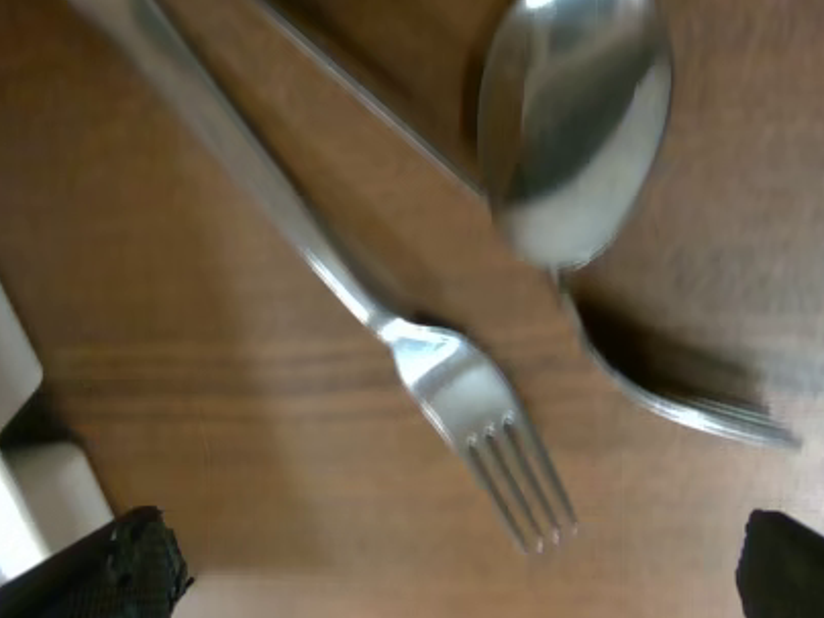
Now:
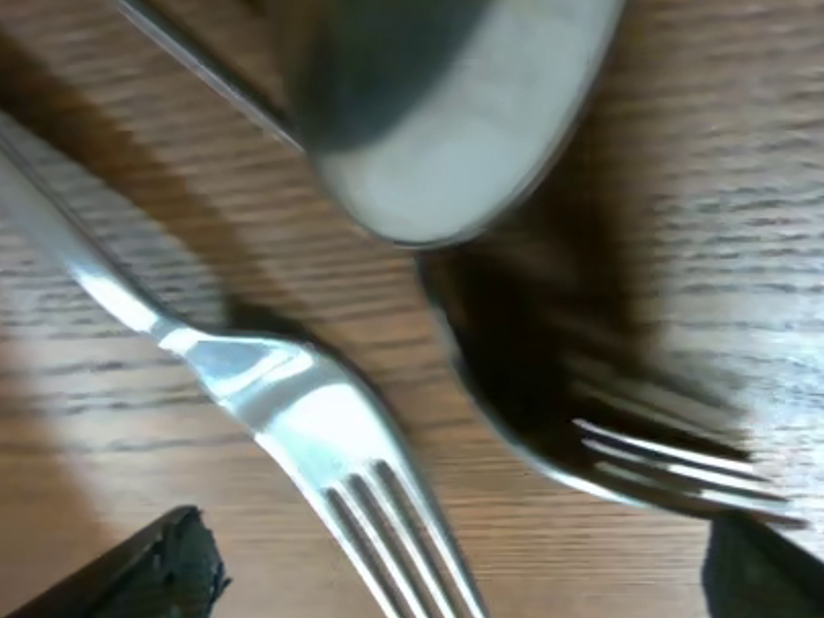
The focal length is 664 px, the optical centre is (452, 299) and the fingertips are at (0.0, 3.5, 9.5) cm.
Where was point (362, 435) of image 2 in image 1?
[496, 407]
